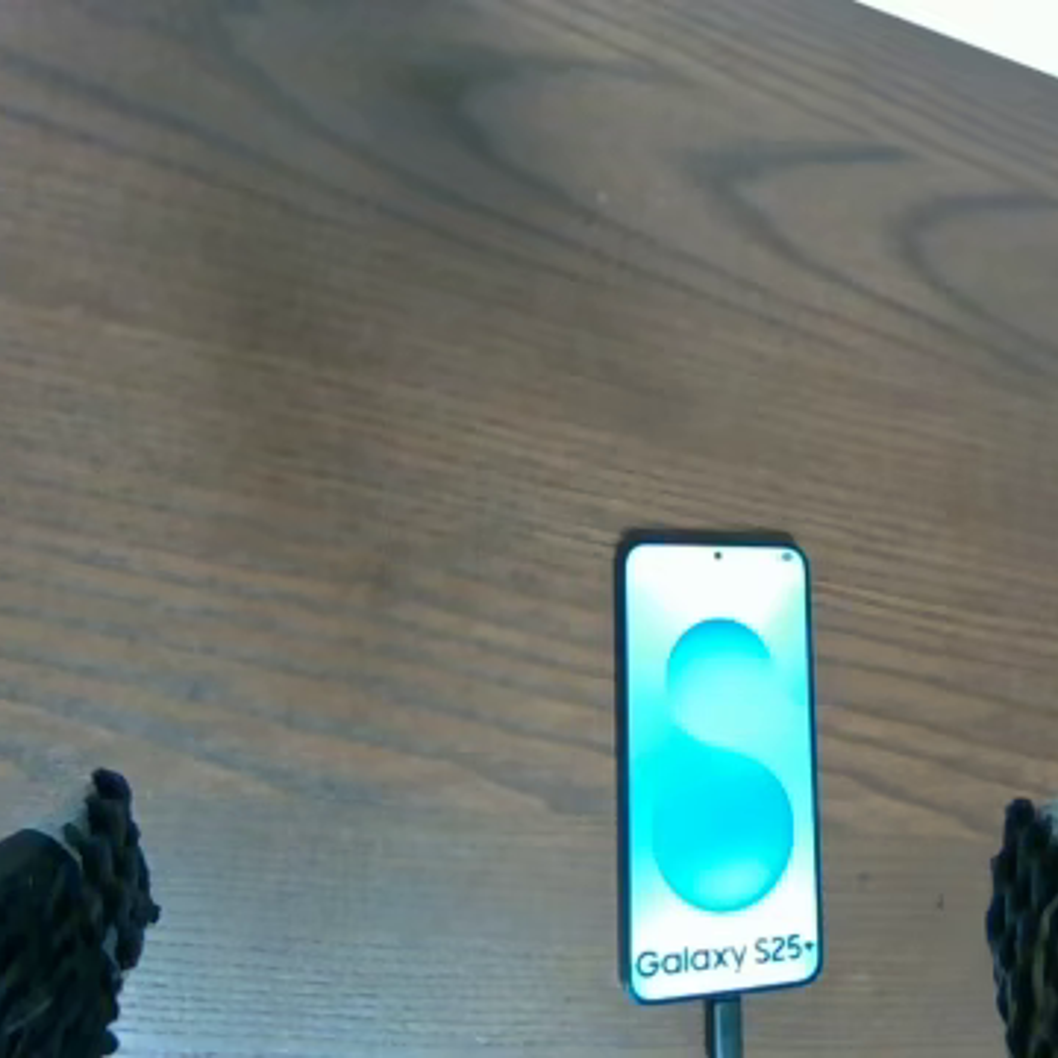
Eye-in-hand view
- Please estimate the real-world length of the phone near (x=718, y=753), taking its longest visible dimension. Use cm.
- It comes to about 15.8cm.
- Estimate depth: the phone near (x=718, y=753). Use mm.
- The camera is 336mm from the phone near (x=718, y=753).
